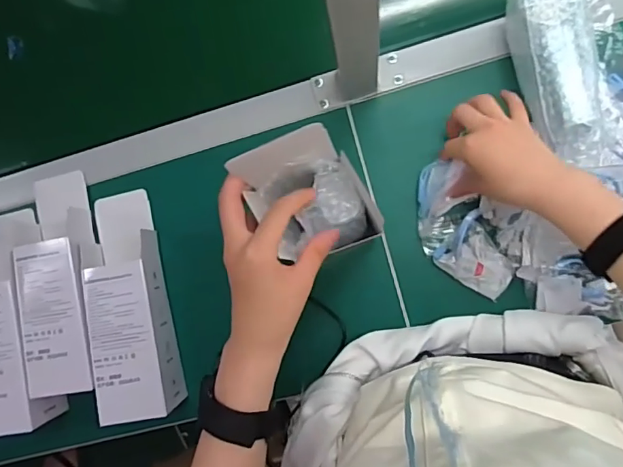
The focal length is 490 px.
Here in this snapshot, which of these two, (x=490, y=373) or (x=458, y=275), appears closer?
(x=490, y=373)

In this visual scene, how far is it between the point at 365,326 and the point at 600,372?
219 mm

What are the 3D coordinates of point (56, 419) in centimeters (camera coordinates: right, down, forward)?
(-29.7, 21.7, 56.5)

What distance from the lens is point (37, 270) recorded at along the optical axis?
1.688 feet

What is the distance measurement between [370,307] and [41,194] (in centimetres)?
41.8

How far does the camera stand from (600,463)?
23.4 cm

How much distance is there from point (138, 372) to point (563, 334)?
41.0 cm

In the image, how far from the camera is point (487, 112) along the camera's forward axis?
46.4 centimetres

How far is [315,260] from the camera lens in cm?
36.2

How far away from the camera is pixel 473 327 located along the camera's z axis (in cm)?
49.2

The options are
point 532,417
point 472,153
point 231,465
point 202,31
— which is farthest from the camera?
point 202,31

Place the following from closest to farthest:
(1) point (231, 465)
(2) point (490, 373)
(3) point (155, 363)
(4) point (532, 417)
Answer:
(4) point (532, 417)
(1) point (231, 465)
(2) point (490, 373)
(3) point (155, 363)

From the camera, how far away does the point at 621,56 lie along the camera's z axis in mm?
500

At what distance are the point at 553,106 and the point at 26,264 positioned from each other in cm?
55.0

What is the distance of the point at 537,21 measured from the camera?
0.463 m

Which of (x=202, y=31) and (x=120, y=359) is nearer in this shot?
(x=120, y=359)

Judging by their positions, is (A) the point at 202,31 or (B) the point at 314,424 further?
(A) the point at 202,31

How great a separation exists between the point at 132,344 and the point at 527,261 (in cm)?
41.1

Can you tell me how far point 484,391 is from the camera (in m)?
0.333

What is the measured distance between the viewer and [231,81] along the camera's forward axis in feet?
3.285

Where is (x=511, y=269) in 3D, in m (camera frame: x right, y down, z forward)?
(0.204, 0.037, 0.511)

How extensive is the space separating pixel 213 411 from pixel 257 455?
49 mm

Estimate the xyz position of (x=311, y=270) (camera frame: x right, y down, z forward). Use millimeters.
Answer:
(0, 28, 360)
